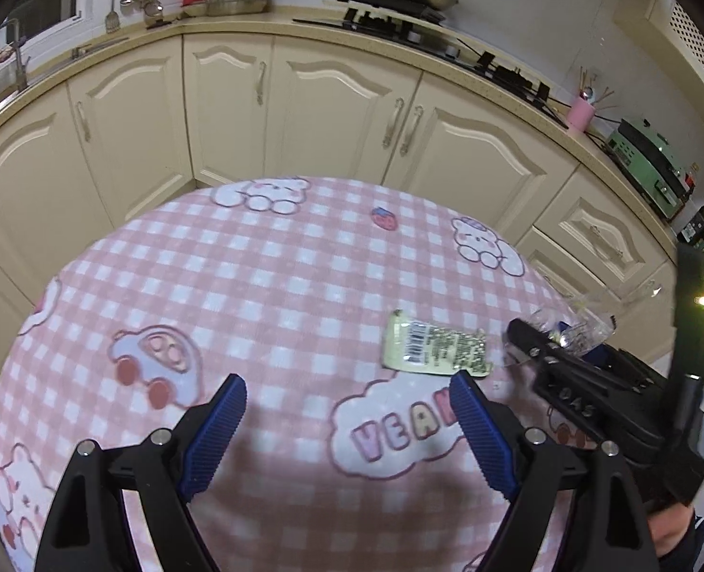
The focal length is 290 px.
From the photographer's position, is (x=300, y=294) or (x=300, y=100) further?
(x=300, y=100)

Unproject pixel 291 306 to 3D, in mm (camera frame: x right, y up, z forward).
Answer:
(-36, -12, 172)

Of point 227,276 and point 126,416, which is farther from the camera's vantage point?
point 227,276

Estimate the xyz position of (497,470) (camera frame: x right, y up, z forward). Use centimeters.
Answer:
(4.4, -5.5, 6.7)

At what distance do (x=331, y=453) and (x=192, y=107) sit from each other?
3.721 feet

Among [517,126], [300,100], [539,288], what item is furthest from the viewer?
[300,100]

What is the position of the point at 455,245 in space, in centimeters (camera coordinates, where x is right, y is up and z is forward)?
(8.7, 3.5, 23.6)

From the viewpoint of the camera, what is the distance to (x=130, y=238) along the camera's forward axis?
172 mm

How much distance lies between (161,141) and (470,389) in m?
1.164

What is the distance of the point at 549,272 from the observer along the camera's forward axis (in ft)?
2.281

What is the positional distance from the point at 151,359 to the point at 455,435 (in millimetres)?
180

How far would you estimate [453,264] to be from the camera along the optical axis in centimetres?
22.2

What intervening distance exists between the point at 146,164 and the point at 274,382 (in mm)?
1074

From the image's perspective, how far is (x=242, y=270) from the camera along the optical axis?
179mm

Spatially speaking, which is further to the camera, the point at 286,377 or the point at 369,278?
the point at 369,278

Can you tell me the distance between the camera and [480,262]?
0.232 m

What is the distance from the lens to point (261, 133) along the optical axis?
79.4cm

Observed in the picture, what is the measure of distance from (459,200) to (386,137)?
0.246 meters

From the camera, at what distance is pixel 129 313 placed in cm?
14.3

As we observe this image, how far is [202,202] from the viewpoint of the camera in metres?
0.204

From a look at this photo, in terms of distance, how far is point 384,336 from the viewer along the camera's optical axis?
0.571ft

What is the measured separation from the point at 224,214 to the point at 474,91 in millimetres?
576

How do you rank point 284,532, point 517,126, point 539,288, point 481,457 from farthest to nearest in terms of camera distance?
point 517,126 → point 539,288 → point 284,532 → point 481,457
